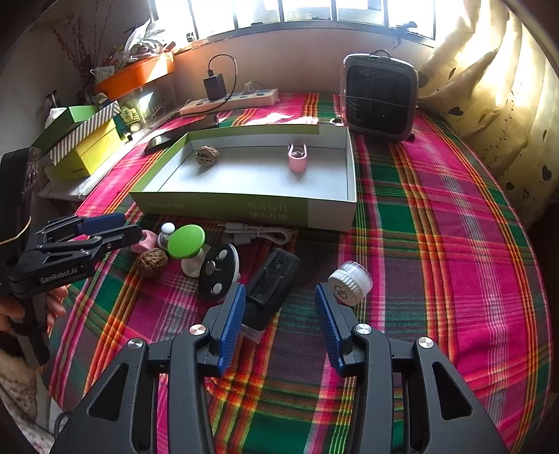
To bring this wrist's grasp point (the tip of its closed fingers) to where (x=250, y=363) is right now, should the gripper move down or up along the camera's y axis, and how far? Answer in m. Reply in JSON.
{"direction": "down", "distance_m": 0.049}

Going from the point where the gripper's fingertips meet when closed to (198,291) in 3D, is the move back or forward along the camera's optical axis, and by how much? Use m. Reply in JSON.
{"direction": "forward", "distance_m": 0.032}

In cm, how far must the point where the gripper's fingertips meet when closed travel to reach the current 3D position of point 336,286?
3.9

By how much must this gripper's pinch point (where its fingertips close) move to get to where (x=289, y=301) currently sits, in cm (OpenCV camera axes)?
(0.7, 1.2, 2.1)

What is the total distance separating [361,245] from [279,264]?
0.244ft

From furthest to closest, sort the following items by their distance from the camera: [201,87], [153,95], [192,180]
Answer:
1. [201,87]
2. [153,95]
3. [192,180]

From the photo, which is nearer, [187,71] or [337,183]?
[337,183]

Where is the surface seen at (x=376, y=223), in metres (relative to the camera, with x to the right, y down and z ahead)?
(0.091, -0.010, 0.184)

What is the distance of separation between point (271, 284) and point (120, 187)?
327 mm

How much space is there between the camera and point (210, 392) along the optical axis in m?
0.110

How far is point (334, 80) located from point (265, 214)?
51.1cm

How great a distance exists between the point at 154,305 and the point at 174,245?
0.058 meters

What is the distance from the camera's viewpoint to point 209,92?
1.418ft

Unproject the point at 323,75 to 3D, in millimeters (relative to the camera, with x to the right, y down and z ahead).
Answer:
(123, -429, 457)

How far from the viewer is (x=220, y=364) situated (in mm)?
62

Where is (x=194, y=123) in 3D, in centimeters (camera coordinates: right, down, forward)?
(-17.5, -23.3, 38.5)

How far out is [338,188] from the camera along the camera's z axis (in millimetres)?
215

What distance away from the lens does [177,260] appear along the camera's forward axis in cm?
18.3

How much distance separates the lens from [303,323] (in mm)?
138

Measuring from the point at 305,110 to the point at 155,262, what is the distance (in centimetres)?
39.3

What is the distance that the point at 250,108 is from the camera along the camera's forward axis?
0.418 metres

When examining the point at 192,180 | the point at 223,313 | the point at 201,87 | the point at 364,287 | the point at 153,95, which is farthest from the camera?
the point at 201,87

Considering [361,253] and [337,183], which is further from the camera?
[337,183]

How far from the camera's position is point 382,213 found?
191 mm

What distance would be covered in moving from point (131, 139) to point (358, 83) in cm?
56.9

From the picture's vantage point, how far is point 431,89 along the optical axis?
0.329 metres

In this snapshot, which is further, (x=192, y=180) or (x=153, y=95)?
(x=153, y=95)
